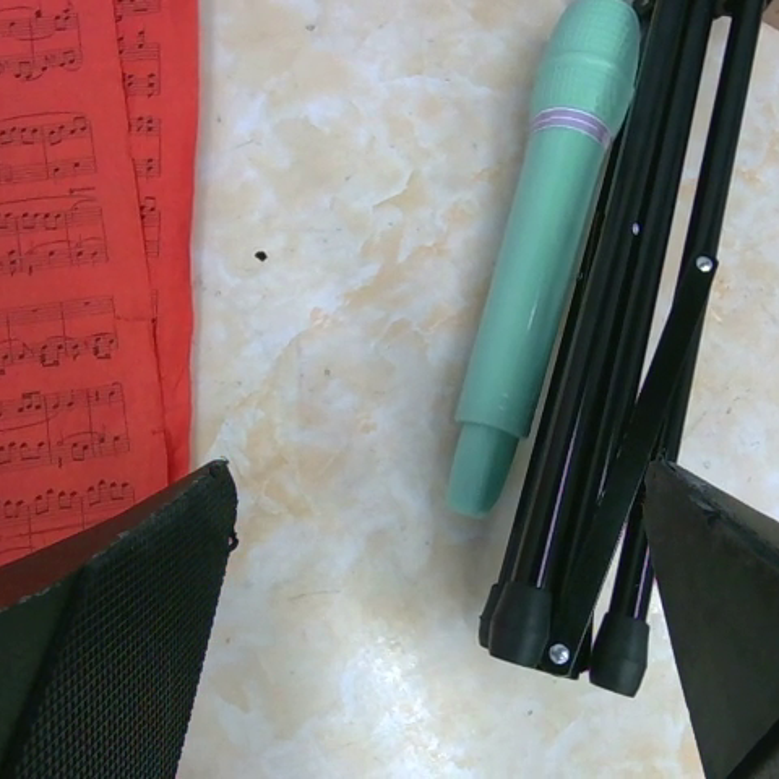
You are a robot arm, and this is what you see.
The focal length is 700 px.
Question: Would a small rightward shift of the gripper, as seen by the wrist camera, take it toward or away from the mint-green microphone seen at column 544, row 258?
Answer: toward

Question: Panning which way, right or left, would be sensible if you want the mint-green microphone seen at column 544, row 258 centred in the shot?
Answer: right

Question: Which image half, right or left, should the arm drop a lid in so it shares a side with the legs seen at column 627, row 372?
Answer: right

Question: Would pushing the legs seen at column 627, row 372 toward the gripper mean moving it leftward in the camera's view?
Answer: yes

